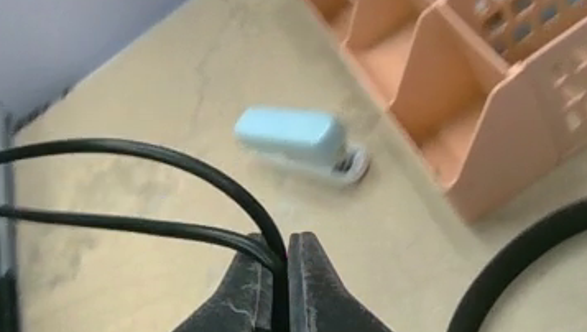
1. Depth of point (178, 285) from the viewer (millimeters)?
I'd estimate 532 millimeters.
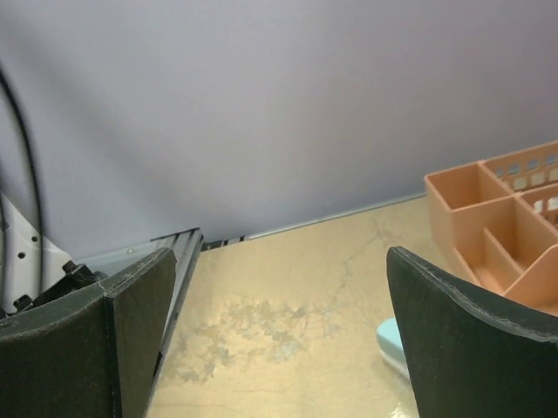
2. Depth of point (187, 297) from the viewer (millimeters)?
I'd estimate 532 millimeters.
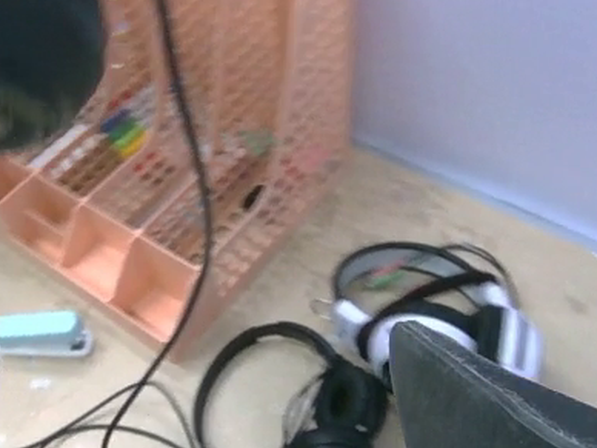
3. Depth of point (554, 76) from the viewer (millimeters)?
I'd estimate 651 millimeters.
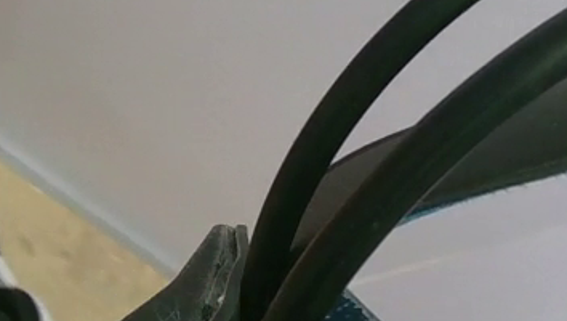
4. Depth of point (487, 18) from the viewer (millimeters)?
I'd estimate 631 millimeters.
